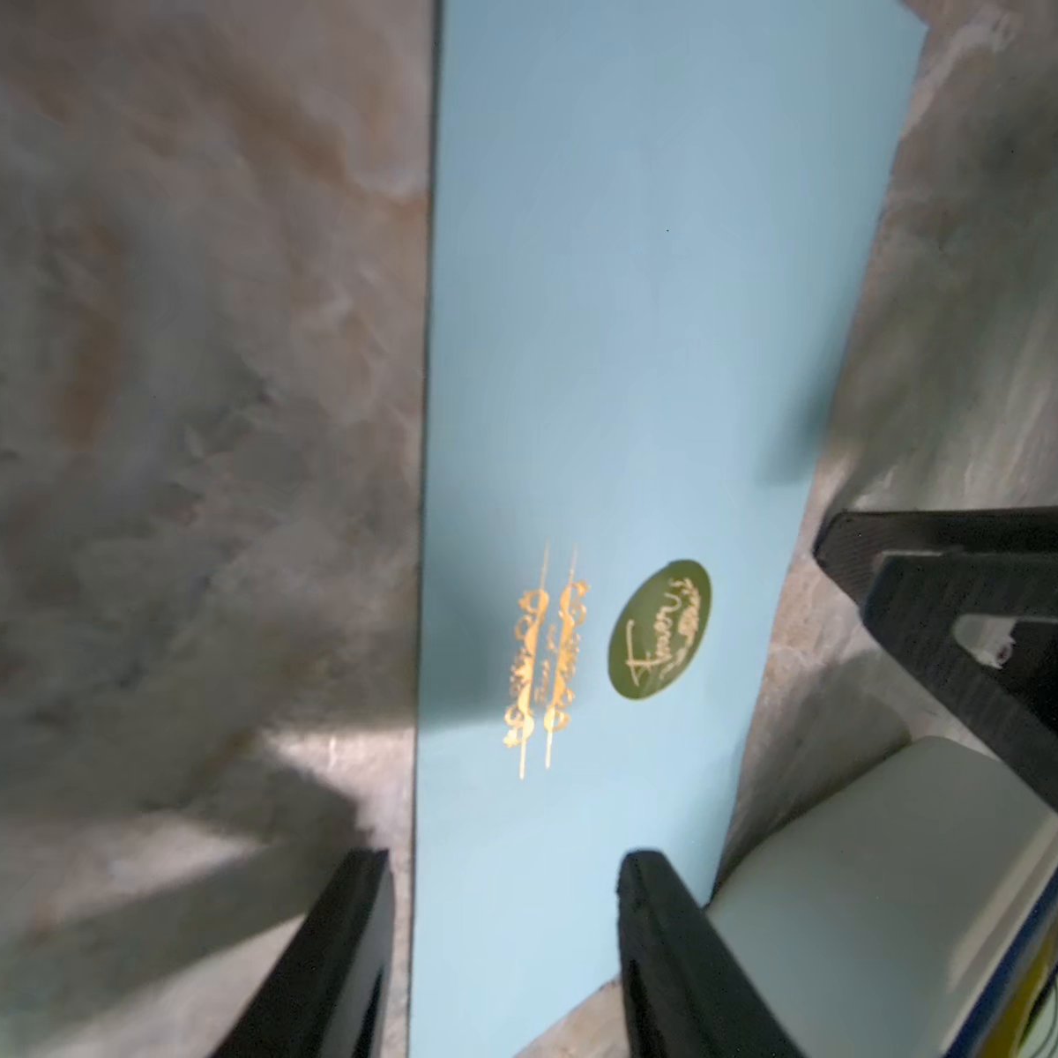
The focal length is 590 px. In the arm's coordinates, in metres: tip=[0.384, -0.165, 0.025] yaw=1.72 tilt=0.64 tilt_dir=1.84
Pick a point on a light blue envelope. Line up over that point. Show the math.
Light blue envelope: at (671, 141)
Where the gripper would land: (450, 805)
Offset right in the image ≈ 0.041 m
Offset up in the image ≈ 0.101 m
Image right, in the arm's axes = (cos(yaw), sin(yaw)) = (cos(1.72), sin(1.72)) = (-0.149, 0.989)
Image up, in the arm's axes = (-sin(yaw), cos(yaw)) = (-0.989, -0.149)
Move = offset right × image right + offset up × image up = 0.041 × (-0.149, 0.989) + 0.101 × (-0.989, -0.149) = (-0.106, 0.026) m
New position = tip + move = (0.384, -0.165) + (-0.106, 0.026) = (0.278, -0.139) m
Length of the move = √((-0.106)² + 0.026²) = 0.109 m
Lined up before the move (within 0.02 m)? 0.109 ≥ 0.02, so no
